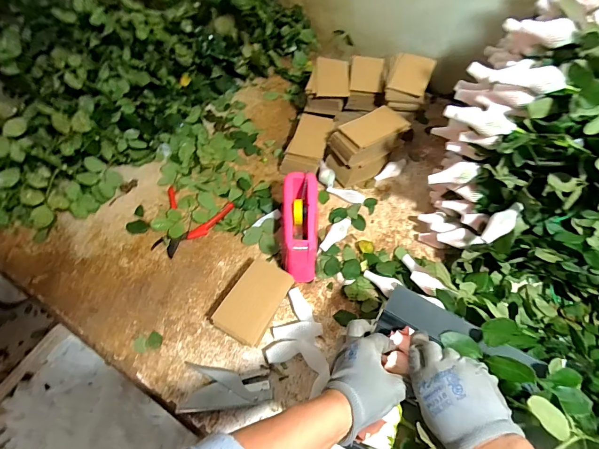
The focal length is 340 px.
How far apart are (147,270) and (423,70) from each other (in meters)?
0.742

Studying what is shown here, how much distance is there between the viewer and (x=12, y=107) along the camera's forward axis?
29.93 inches

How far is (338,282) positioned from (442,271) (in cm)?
19.2

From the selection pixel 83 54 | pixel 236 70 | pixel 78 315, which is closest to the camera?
pixel 78 315

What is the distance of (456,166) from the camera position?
581mm

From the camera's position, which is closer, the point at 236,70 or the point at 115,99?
the point at 115,99

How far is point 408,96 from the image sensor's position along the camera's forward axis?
766 millimetres

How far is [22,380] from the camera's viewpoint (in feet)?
3.113

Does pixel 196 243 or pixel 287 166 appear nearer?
pixel 196 243

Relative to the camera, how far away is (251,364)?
58.6 cm

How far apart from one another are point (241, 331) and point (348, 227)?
0.311 m

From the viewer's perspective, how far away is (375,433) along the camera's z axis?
0.375 meters

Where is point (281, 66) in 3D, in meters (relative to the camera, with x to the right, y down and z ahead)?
(-0.056, -0.492, 1.052)

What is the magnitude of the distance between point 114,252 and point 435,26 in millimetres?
953

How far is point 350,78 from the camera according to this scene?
84.8 cm

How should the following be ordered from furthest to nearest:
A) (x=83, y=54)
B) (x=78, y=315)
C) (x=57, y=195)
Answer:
(x=83, y=54)
(x=57, y=195)
(x=78, y=315)

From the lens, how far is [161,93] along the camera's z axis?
0.906 meters

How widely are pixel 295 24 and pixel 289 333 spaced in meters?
0.876

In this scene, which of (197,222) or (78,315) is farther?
(197,222)

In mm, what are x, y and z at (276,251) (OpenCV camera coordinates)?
(-49, 58, 709)

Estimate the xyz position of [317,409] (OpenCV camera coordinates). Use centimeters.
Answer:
(1.8, 19.1, 34.8)

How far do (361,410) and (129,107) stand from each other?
81.0 centimetres

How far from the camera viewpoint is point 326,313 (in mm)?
641
